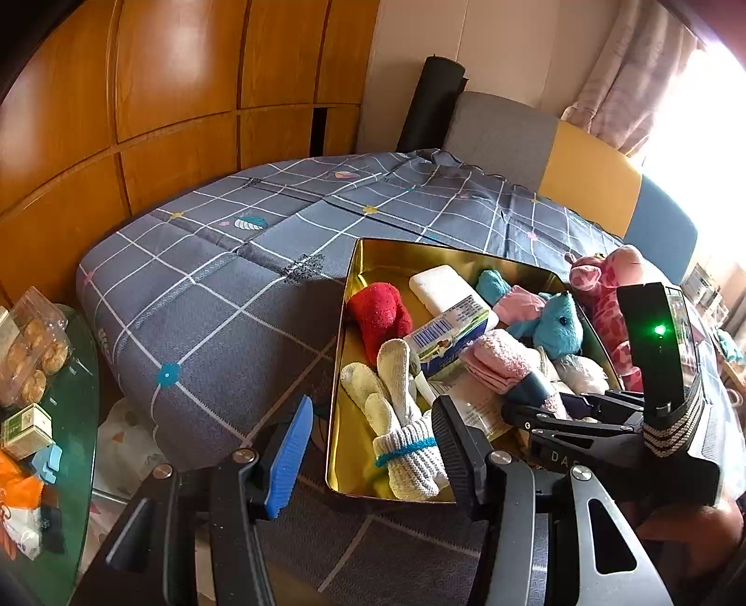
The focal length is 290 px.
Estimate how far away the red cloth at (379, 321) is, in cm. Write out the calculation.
Physical span: about 4.9 cm
Endpoints: (360, 331), (406, 309)
Span in pixels = sqrt((406 - 360)^2 + (331 - 309)^2) = 51 px
Depth = focal length * physical span / span in pixels = 290 * 4.9 / 51 = 27.9 cm
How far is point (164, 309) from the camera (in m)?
0.27
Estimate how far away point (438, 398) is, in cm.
11.3
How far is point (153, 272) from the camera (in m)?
0.31
